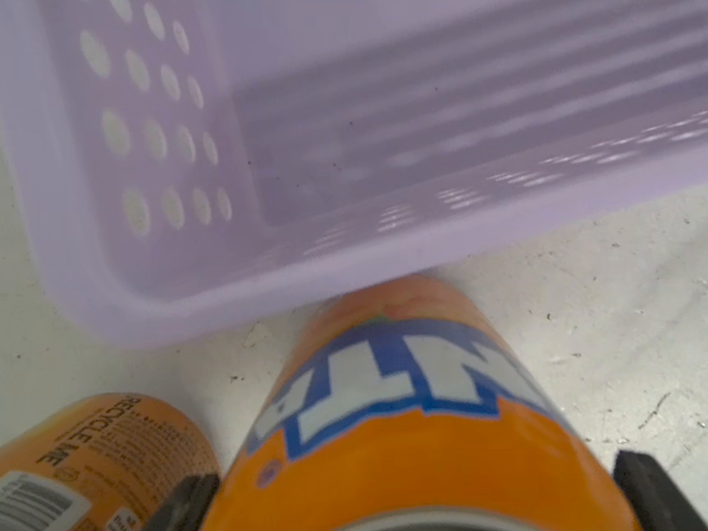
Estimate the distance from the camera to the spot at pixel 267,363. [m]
In camera coordinates, the spot at pixel 267,363 has a depth of 0.177 m.
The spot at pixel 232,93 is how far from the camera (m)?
The spot at pixel 232,93 has a depth from the camera of 0.164 m.
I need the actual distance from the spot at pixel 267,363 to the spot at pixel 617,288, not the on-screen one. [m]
The Euclidean distance from the spot at pixel 267,363 to the spot at pixel 617,288 measures 0.109 m.
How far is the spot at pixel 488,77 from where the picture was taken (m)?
In this image, the depth of the spot at pixel 488,77 is roughly 0.159 m.
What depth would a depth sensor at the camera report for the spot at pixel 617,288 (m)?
Relative to the camera, the spot at pixel 617,288 sits at a depth of 0.167 m.
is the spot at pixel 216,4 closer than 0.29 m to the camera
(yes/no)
Yes
